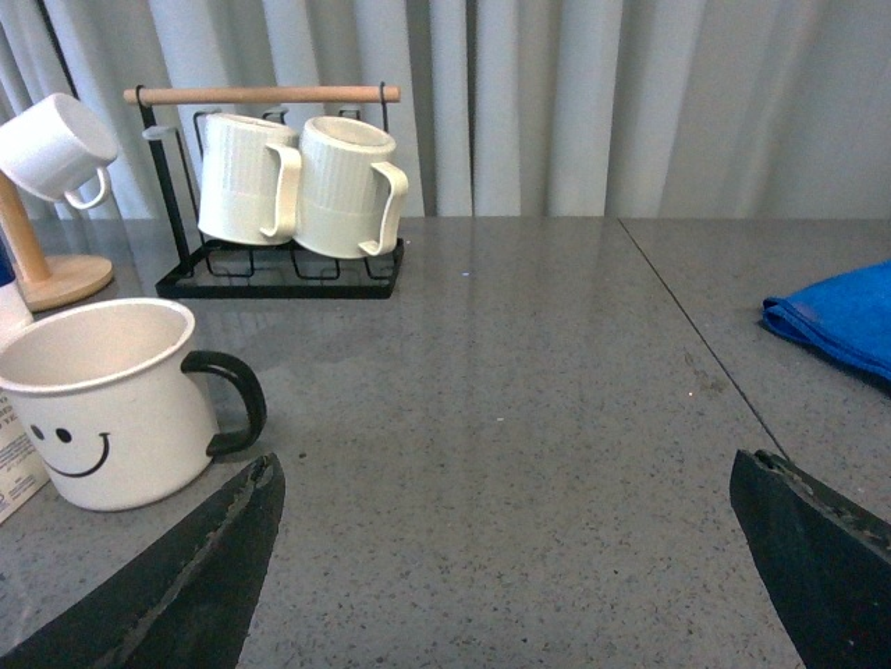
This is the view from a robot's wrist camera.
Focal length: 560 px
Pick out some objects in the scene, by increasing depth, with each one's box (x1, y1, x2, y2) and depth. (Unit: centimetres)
- white mug: [0, 298, 266, 510]; 26.8 cm
- blue cloth: [763, 261, 891, 380]; 42.2 cm
- white mug: [295, 116, 408, 259]; 45.1 cm
- white mug: [198, 113, 301, 245]; 45.4 cm
- white mug: [0, 93, 118, 209]; 46.9 cm
- wooden mug stand: [0, 171, 113, 312]; 54.4 cm
- black wire rack: [125, 82, 405, 300]; 58.5 cm

